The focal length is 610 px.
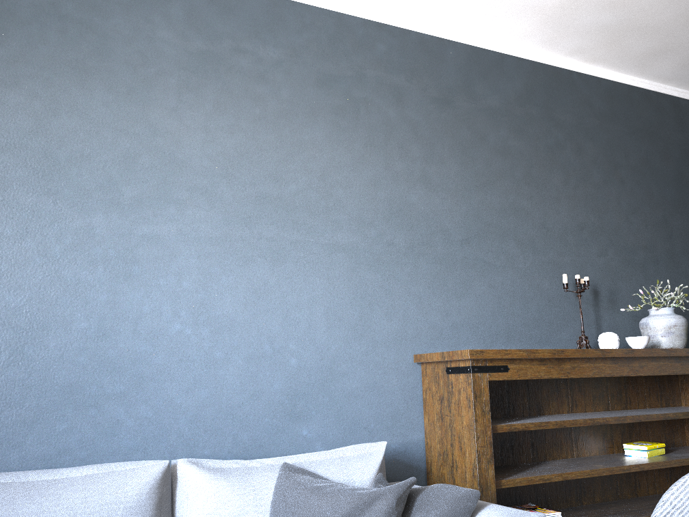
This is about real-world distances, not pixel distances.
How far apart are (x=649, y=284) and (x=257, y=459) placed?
2.68 metres

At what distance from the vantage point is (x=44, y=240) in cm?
238

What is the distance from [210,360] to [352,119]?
1397 mm

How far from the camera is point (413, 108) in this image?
10.7ft

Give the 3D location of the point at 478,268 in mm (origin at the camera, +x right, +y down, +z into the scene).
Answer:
(717, 55, 3245)

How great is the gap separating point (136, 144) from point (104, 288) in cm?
64

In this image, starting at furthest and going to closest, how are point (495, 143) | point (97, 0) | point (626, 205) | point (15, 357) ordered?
point (626, 205), point (495, 143), point (97, 0), point (15, 357)

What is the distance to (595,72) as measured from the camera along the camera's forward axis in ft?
12.9

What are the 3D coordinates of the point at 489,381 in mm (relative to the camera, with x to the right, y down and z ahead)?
(740, 628, 3083)

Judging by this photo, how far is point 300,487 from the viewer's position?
211cm

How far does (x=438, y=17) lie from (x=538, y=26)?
1.96 ft

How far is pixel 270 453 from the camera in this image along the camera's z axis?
259 cm

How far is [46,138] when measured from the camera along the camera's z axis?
2.46m

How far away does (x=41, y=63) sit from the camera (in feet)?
8.22

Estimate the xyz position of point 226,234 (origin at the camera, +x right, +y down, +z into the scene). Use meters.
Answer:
(-0.53, -0.11, 2.70)

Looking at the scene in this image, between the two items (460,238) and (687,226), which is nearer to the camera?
(460,238)

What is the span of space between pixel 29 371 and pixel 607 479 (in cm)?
292

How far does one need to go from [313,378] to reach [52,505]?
1.16m

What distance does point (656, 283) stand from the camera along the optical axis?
12.5 feet

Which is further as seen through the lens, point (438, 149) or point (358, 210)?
point (438, 149)

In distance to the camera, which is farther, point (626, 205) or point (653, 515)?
point (626, 205)

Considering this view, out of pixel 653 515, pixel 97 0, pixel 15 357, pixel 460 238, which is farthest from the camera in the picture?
pixel 460 238

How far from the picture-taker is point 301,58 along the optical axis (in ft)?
9.96
